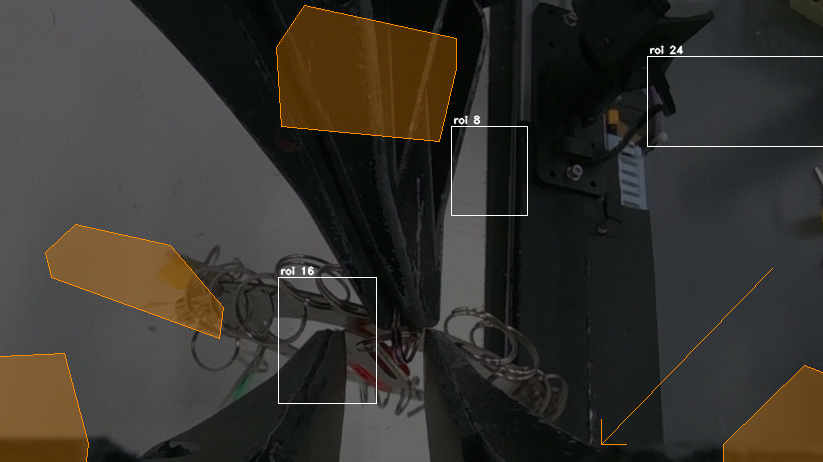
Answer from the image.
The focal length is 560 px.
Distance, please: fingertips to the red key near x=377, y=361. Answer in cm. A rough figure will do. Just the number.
1

